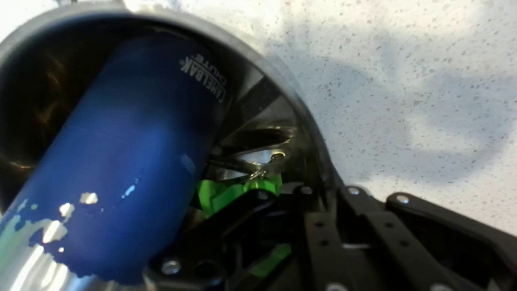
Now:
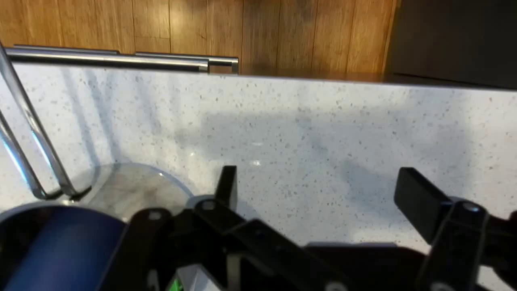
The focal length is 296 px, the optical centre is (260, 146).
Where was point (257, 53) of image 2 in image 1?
out of view
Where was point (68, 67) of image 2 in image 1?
out of view
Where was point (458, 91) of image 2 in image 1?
out of view
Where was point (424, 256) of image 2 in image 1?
on the gripper
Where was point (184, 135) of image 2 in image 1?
out of view
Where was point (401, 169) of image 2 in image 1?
on the gripper
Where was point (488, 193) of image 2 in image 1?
out of view
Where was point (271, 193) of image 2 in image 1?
[399, 71]
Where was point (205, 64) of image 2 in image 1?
out of view
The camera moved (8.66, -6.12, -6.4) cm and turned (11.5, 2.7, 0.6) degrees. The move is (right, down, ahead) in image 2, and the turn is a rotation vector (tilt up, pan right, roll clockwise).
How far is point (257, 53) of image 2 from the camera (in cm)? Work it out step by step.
Same point in image 1: out of view, so can't triangulate
Estimated depth ≈ 113.5 cm
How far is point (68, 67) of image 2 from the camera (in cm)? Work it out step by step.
Same point in image 1: out of view, so can't triangulate
Estimated depth ≈ 27.5 cm
